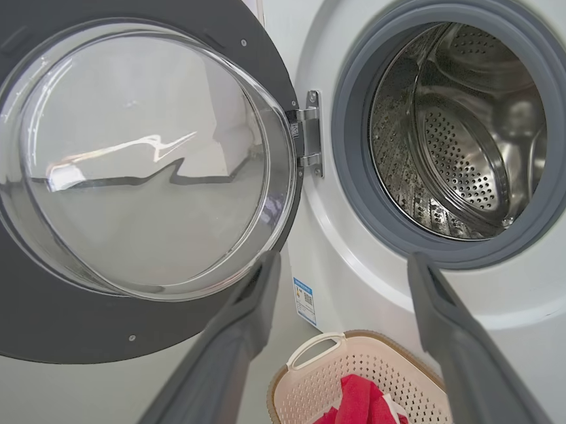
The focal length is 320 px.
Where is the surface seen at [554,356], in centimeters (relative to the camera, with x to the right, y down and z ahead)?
(29.5, 16.0, 30.7)

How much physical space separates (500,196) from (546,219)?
394 mm

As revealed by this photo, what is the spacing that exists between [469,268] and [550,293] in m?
0.09

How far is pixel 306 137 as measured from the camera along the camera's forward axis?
0.52 meters

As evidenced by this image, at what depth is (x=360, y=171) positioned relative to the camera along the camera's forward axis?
0.52 metres

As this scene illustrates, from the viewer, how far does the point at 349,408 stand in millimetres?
464

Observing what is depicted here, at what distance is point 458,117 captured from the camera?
631mm

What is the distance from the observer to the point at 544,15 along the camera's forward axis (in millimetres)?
239

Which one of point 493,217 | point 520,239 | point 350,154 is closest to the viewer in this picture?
point 520,239

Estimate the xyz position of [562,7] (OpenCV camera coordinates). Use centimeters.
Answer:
(23.3, -17.3, 22.6)

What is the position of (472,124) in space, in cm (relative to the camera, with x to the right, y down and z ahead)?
(39.7, -18.6, 62.0)

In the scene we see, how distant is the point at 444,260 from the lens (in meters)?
0.41

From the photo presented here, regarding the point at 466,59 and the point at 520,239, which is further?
the point at 466,59

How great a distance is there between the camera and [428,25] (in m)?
0.35

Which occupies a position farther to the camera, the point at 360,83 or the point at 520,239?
the point at 360,83

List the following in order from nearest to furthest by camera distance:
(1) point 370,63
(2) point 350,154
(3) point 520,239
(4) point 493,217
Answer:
(3) point 520,239 < (1) point 370,63 < (2) point 350,154 < (4) point 493,217

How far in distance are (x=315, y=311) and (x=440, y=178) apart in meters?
0.42

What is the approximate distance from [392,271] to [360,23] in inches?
14.20

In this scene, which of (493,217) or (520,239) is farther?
(493,217)

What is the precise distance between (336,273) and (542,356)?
1.086 ft

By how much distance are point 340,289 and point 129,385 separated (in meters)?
0.46

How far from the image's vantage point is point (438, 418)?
43.7 cm

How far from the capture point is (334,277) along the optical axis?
0.59 metres
